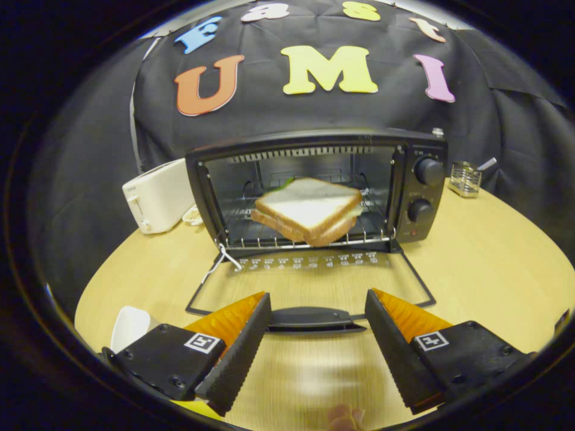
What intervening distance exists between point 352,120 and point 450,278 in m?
0.622

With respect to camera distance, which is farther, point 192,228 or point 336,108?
point 336,108

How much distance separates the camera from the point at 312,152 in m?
0.203

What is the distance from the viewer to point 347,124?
587 mm

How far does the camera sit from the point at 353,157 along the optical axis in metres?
0.403

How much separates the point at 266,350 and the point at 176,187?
46.7cm

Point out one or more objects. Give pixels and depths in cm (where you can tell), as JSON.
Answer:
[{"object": "white-bread sandwich", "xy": [307, 209], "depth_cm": 22.7}, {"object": "white dish", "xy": [131, 327]}, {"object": "wire rack", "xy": [278, 242]}, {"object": "black toaster oven", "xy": [420, 191], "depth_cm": 20.7}, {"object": "small metal holder", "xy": [465, 178], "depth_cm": 36.7}, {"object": "white toaster", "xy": [157, 198], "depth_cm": 38.4}]

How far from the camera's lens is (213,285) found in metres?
0.258

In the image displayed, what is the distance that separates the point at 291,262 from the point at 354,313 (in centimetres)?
12.9

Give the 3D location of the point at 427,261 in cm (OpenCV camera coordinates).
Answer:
(19.8, 7.6, 22.1)

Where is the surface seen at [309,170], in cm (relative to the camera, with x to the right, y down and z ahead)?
(5.1, -12.5, 46.6)

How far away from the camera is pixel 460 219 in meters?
0.291

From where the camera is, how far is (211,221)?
0.263m

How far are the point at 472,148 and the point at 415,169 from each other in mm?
810

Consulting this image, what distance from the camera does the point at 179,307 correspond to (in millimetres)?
222

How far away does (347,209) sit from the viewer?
22.2 cm

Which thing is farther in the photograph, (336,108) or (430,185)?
(336,108)

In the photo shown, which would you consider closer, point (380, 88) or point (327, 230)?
point (327, 230)
